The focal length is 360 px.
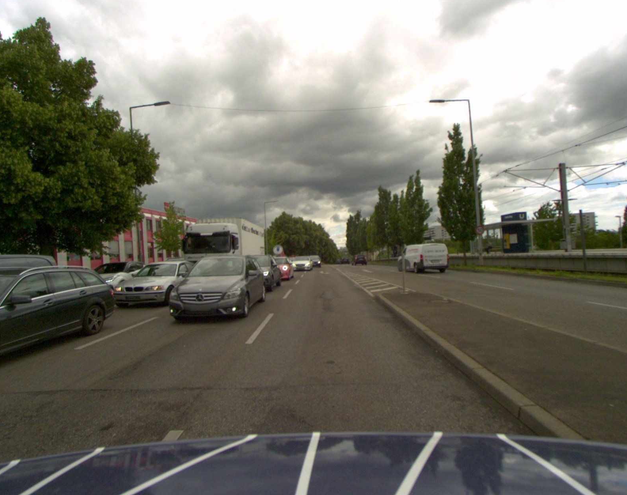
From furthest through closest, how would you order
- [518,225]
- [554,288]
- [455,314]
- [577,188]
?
[518,225], [577,188], [554,288], [455,314]

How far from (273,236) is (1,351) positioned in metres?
69.9

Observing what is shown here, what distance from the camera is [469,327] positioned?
6.70m

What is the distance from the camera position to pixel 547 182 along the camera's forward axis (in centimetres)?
2553

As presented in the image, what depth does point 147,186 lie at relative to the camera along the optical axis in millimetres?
18918

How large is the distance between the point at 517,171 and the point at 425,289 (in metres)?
16.6

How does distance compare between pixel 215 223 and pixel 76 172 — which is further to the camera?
pixel 215 223

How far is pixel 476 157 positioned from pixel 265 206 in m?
42.1

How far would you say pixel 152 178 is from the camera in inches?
733

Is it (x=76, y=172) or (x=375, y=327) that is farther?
(x=76, y=172)

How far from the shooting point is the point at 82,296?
725cm

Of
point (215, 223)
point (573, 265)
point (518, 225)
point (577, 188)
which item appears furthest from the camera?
point (518, 225)

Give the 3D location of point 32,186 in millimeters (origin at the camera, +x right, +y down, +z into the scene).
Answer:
(-9322, -2011, 12111)

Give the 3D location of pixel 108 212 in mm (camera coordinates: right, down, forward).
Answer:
(-9165, -1573, 16294)

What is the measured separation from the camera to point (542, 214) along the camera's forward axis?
154ft

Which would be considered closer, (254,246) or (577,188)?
(254,246)

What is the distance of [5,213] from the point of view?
12.9 metres

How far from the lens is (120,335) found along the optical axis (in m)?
7.82

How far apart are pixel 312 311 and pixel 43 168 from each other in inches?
501

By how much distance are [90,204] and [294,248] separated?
62.0 metres

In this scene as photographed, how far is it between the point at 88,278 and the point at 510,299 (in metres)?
11.3

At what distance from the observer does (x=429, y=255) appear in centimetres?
2108

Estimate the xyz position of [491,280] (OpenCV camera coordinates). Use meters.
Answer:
(8.23, 1.53, 16.49)
